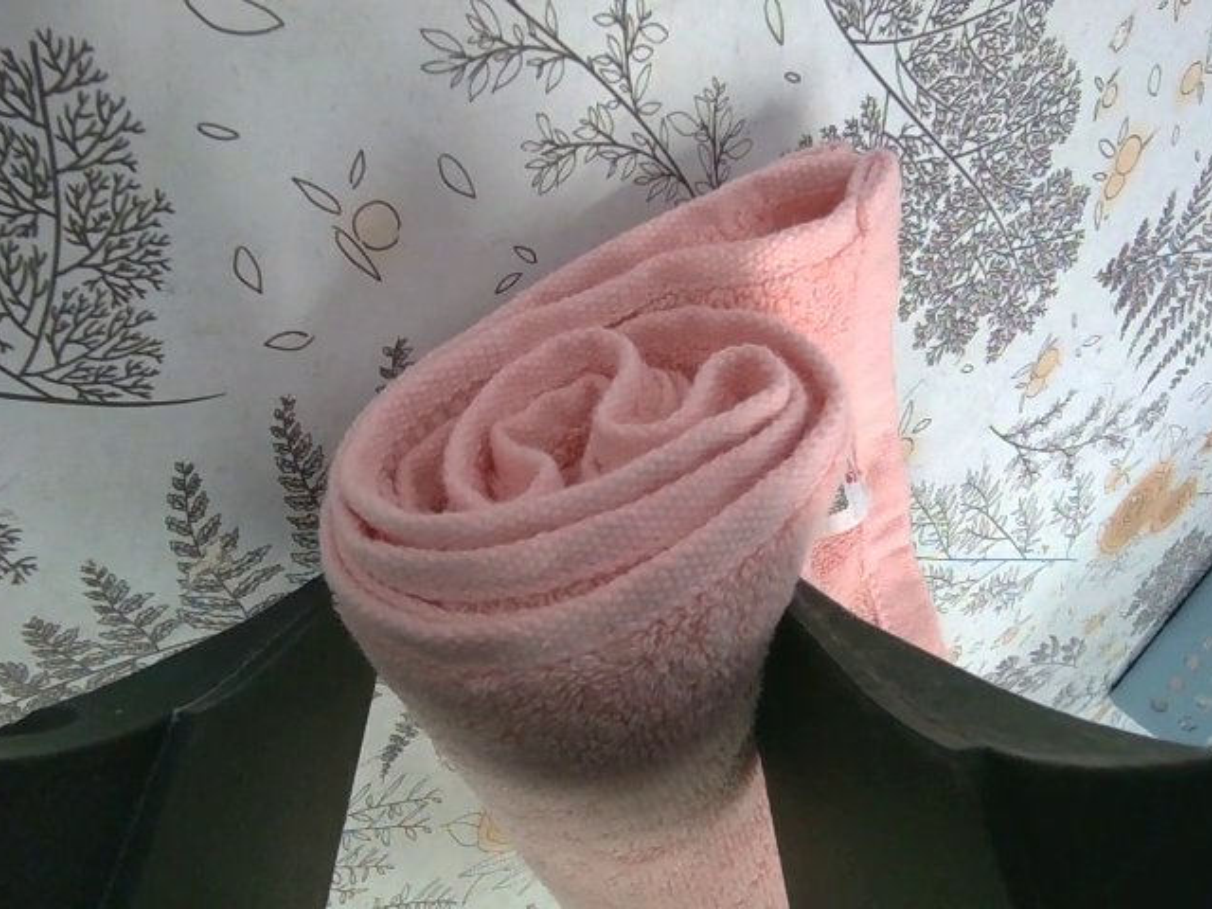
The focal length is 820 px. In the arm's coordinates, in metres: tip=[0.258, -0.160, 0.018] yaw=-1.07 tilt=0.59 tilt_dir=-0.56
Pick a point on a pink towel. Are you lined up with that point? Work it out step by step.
Pink towel: pixel (567, 629)
Going straight down, the gripper lands at: (559, 569)
Offset right in the image ≈ -0.022 m
Offset up in the image ≈ 0.033 m (as if seen from straight overhead; perspective puts the point's pixel below the landing spot)
Image right, in the arm's axes = (cos(yaw), sin(yaw)) = (cos(-1.07), sin(-1.07)) = (0.480, -0.877)
Image up, in the arm's axes = (-sin(yaw), cos(yaw)) = (0.877, 0.480)
Move = offset right × image right + offset up × image up = -0.022 × (0.480, -0.877) + 0.033 × (0.877, 0.480) = (0.018, 0.035) m
Target = tip + move = (0.258, -0.160) + (0.018, 0.035) = (0.276, -0.125) m
Length of the move = √(0.018² + 0.035²) = 0.039 m
Lined up (within 0.02 m)? 0.039 ≥ 0.02, so no
